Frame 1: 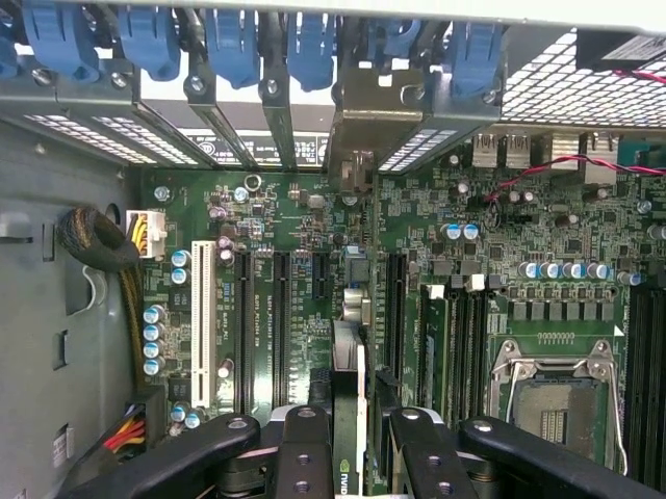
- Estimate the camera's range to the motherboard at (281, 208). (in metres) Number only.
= 0.222
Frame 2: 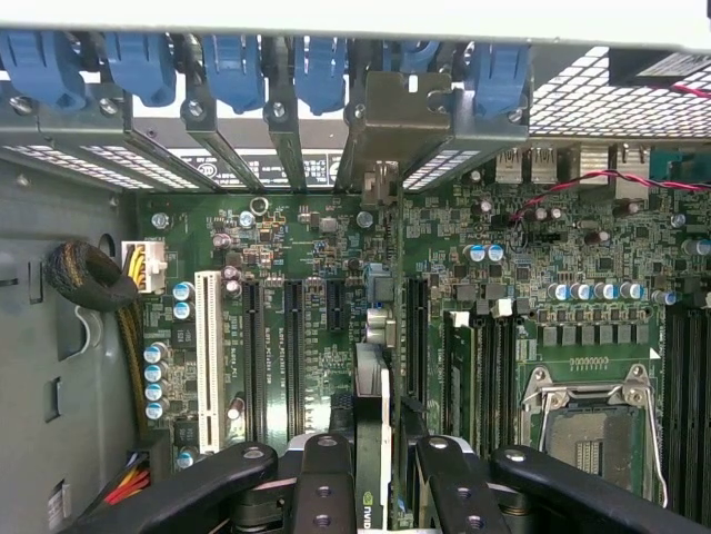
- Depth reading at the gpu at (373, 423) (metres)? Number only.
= 0.128
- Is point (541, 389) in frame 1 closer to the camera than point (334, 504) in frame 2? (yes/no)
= No.
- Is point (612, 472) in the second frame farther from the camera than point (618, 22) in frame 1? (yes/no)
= Yes.
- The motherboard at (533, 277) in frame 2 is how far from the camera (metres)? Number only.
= 0.229
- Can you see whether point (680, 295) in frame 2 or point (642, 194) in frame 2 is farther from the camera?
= point (680, 295) in frame 2
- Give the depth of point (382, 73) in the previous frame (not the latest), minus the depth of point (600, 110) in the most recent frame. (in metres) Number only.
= -0.042
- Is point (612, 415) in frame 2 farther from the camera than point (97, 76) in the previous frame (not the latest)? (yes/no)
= Yes.
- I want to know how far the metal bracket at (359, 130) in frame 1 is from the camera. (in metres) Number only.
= 0.137
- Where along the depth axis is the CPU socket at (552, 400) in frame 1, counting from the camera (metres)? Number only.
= 0.233
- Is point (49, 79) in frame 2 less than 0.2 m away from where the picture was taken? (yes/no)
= Yes.
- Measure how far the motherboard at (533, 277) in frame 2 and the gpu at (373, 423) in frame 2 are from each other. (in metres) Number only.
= 0.141
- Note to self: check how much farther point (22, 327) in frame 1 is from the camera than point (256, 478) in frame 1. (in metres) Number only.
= 0.047
